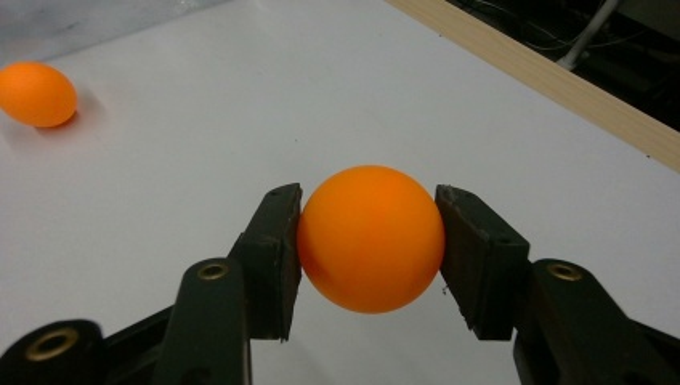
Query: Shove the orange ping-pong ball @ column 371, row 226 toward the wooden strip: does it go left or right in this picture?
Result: right
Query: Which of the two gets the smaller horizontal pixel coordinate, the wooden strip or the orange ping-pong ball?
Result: the orange ping-pong ball
